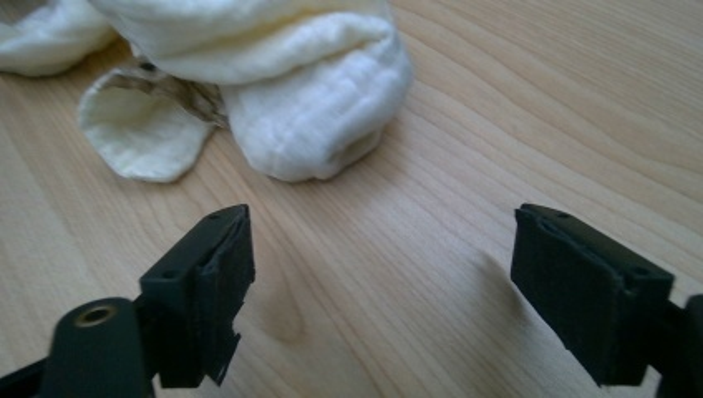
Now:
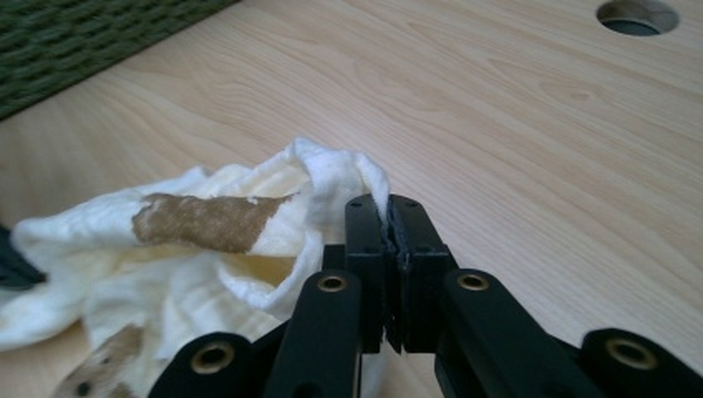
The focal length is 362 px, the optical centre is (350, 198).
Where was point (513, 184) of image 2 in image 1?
out of view
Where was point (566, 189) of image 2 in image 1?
out of view
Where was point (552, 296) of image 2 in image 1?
[620, 25]
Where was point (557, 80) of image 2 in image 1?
out of view
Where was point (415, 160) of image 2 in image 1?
out of view
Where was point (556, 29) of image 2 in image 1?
out of view
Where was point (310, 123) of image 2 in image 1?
out of view
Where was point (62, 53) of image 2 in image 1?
out of view
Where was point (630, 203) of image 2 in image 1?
out of view
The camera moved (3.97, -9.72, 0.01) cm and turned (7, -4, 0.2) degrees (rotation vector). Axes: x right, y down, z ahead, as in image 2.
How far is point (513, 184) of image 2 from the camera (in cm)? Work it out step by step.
Same point in image 1: out of view, so can't triangulate
Depth by eye ≈ 18.6 cm
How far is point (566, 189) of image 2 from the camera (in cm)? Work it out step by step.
Same point in image 1: out of view, so can't triangulate
Depth by eye ≈ 18.1 cm
